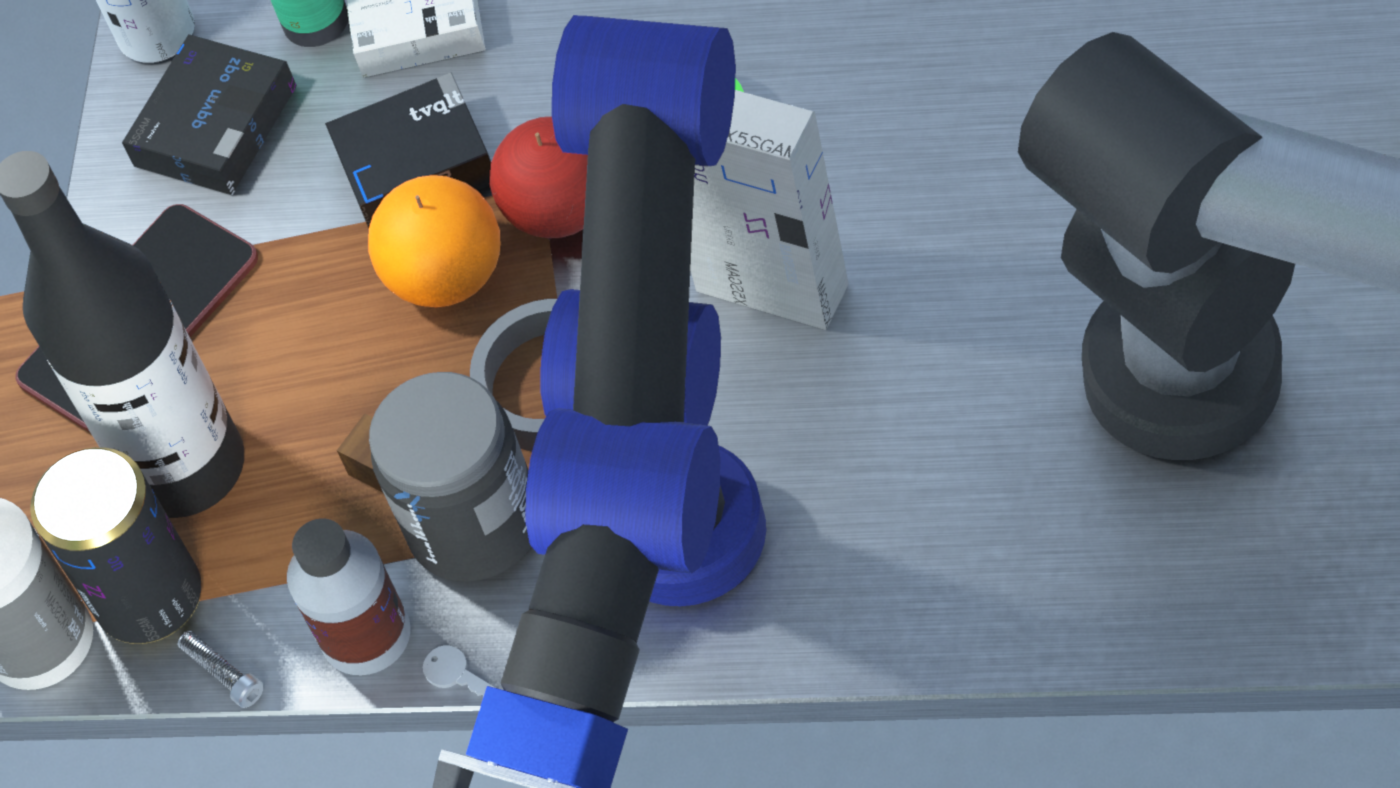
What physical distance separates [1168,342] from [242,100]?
0.647 metres

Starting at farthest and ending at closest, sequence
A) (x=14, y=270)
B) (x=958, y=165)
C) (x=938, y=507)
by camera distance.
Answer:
(x=14, y=270) > (x=958, y=165) > (x=938, y=507)

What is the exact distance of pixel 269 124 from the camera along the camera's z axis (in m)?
2.058

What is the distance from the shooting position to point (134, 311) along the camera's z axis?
5.779 feet

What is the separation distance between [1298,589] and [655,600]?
0.361 metres

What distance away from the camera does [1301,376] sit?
6.083ft

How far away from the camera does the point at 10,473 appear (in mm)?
1951

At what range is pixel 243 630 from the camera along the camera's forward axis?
187.0cm

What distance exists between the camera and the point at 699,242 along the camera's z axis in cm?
189.4

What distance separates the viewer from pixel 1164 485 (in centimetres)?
183.0

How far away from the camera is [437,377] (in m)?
1.806

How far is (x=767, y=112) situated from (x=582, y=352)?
0.849ft

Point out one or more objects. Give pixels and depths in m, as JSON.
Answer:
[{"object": "box", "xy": [769, 217], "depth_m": 1.834}, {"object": "can", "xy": [116, 545], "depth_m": 1.780}]

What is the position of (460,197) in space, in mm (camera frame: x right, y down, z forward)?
(-144, -118, 1926)

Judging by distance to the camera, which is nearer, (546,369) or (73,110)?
(546,369)

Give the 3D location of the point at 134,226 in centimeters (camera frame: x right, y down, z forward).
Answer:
(-35.9, -10.6, 203.8)

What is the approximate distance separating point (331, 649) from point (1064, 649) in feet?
1.356

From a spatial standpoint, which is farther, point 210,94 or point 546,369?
point 210,94
